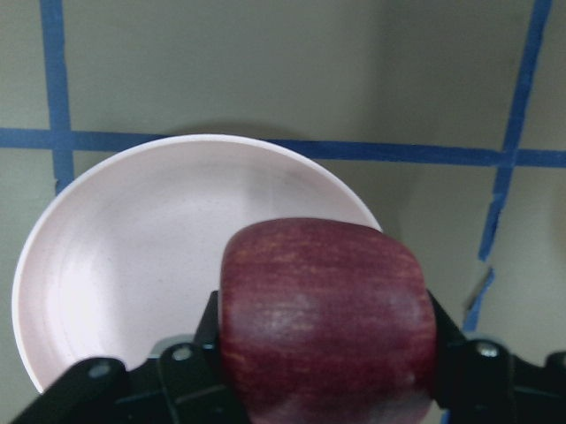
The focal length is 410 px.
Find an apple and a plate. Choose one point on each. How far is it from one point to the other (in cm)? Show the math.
Apple: at (327, 318), depth: about 12.1 cm
Plate: at (124, 256), depth: about 21.9 cm
Difference across the image: about 9.9 cm
Depth difference = 21.9 - 12.1 = 9.8 cm
Total distance = sqrt(difference across the image^2 + depth difference^2) = sqrt(9.9^2 + 9.8^2) = 13.9 cm
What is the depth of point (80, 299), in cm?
22.1
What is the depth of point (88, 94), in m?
0.200
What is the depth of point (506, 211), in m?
0.241
